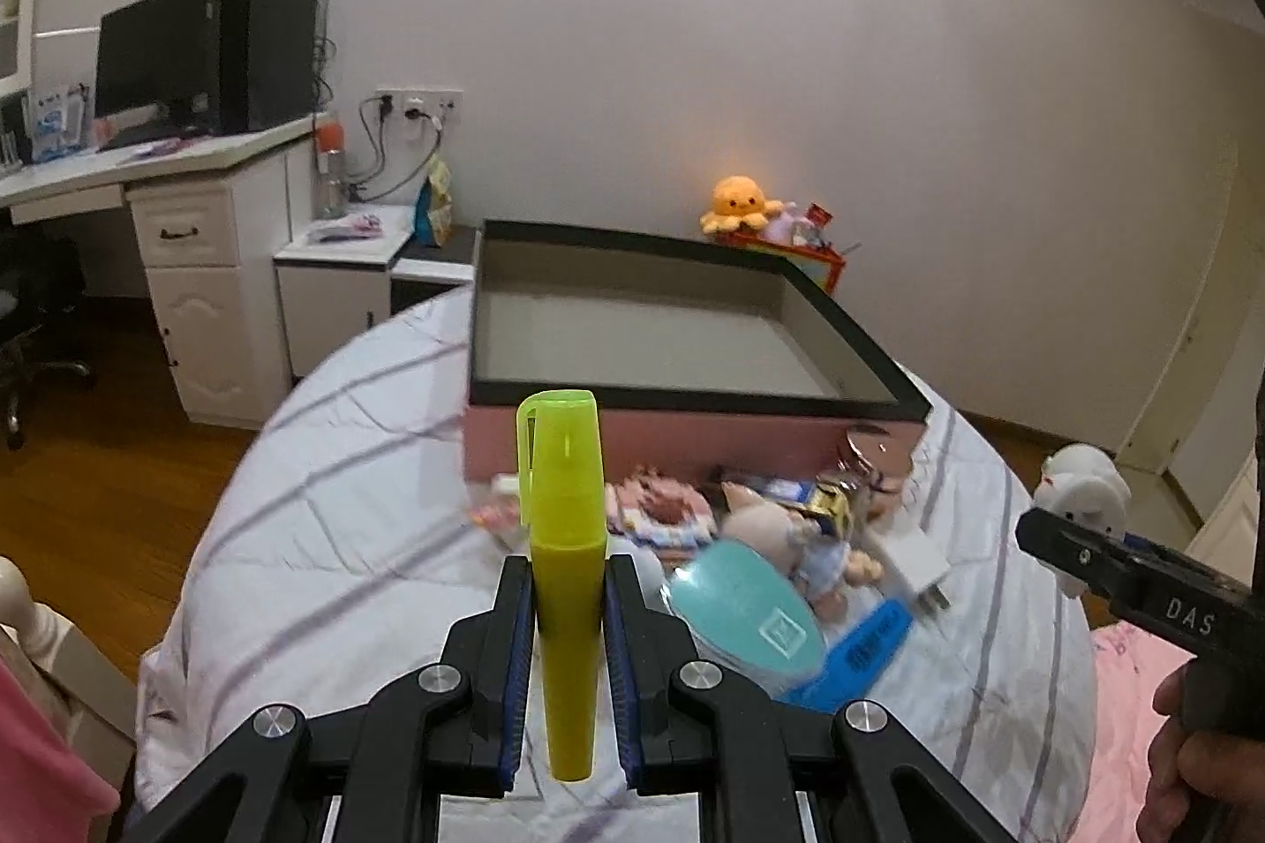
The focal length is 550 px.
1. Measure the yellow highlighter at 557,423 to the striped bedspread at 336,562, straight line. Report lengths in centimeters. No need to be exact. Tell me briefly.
Roughly 15 cm in a straight line.
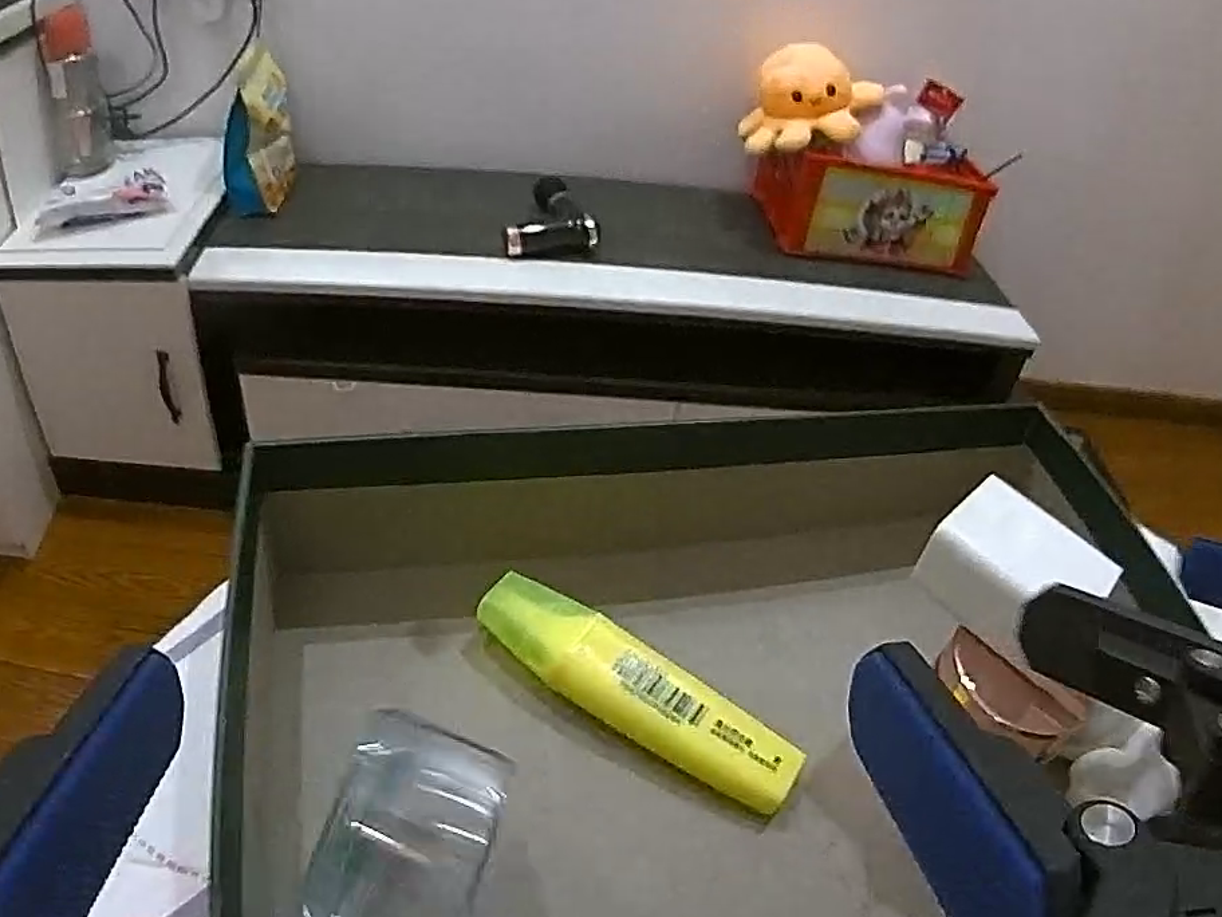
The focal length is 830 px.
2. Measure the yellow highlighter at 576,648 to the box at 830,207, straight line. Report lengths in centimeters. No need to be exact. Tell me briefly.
Roughly 100 cm in a straight line.
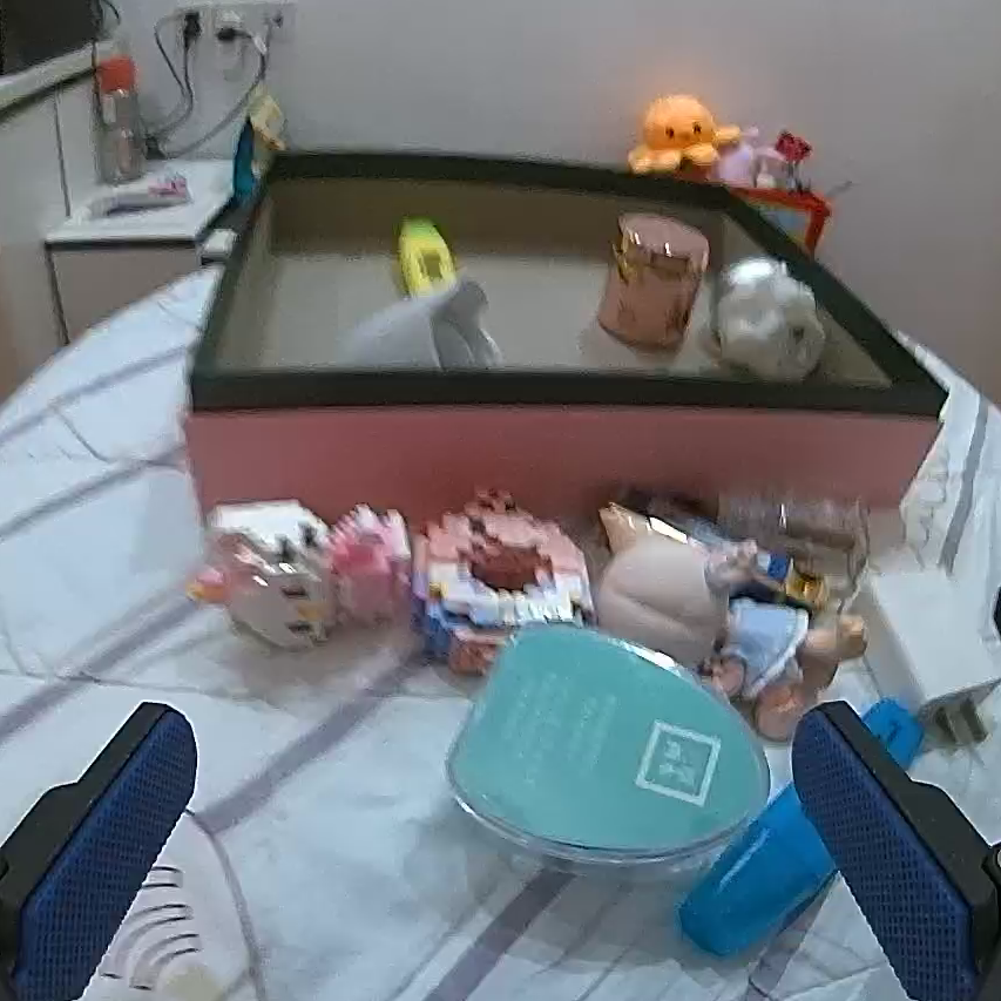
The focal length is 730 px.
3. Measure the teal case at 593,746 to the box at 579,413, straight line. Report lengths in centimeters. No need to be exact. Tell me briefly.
Roughly 11 cm in a straight line.
